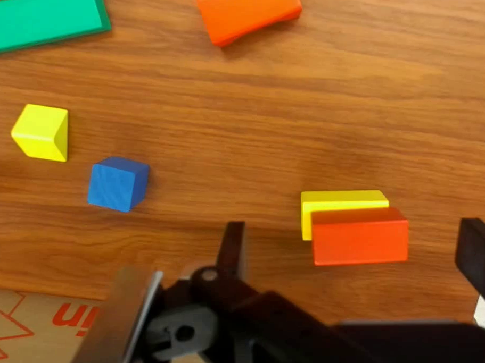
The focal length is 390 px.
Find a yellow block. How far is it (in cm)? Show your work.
Position in the image: (40, 128)
Endpoints: (37, 157), (44, 106)
Apparent span = √((44 - 37)² + (157 - 106)²) = 51 px
Real span ≈ 3.8 cm
Depth = focal length · real span / apparent span = 390 · 3.8 / 51 = 29.1 cm
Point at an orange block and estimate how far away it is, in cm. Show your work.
Position in the image: (359, 236)
Endpoints: (312, 238), (408, 233)
Apparent span = √((408 - 312)² + (238 - 233)²) = 96 px
Real span ≈ 6.3 cm
Depth = focal length · real span / apparent span = 390 · 6.3 / 96 = 25.6 cm
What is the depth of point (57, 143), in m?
0.282
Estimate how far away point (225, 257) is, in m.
0.125
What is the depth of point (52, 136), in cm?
27.7
